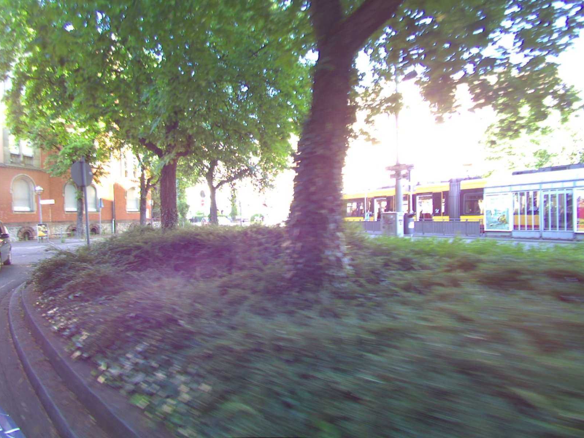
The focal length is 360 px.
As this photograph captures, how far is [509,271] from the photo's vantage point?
4.11 m

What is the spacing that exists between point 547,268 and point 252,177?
67.3 ft

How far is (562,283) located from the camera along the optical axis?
364 centimetres

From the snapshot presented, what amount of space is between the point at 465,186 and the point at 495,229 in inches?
177

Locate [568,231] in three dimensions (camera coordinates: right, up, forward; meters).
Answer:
(11.87, -0.54, 16.38)

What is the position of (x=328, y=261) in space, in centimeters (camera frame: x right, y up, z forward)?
(43, -49, 434)

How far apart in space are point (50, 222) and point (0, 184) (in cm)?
475

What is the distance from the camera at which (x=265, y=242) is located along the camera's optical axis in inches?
275

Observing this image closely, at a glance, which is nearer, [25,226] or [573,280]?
[573,280]

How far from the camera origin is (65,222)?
29.2m

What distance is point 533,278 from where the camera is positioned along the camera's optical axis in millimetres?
3830

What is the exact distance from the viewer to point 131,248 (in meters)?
6.50

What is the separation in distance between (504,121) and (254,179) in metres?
17.9

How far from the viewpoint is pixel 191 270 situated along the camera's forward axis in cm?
679

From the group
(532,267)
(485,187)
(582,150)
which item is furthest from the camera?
(582,150)

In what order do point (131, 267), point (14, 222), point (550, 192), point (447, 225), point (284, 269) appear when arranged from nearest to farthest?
1. point (284, 269)
2. point (131, 267)
3. point (550, 192)
4. point (447, 225)
5. point (14, 222)

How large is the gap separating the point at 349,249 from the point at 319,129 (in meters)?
1.46

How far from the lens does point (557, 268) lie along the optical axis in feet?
12.7

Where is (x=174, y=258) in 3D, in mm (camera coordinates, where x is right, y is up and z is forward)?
(-2205, -713, 6689)

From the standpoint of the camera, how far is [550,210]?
16901mm

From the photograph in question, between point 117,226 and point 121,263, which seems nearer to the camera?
point 121,263

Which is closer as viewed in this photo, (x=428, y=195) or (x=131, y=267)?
(x=131, y=267)

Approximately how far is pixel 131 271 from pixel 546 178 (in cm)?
1832
